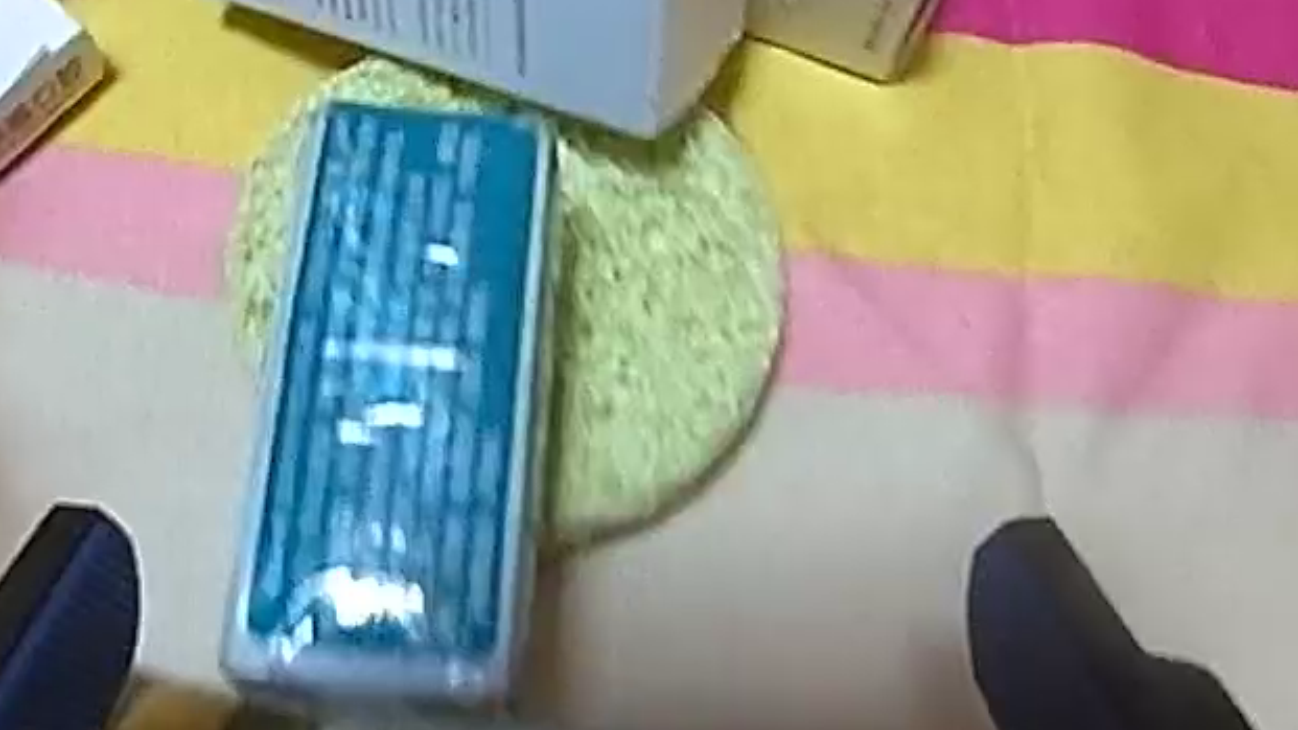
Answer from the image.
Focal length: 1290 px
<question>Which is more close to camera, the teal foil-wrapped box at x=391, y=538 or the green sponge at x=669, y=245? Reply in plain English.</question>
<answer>Comparing the teal foil-wrapped box at x=391, y=538 and the green sponge at x=669, y=245, the smaller distance from the camera belongs to the teal foil-wrapped box.</answer>
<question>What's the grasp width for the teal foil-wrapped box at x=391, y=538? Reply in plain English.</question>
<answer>To grasp the teal foil-wrapped box at x=391, y=538, the gripper must open about 3.0 centimetres.</answer>
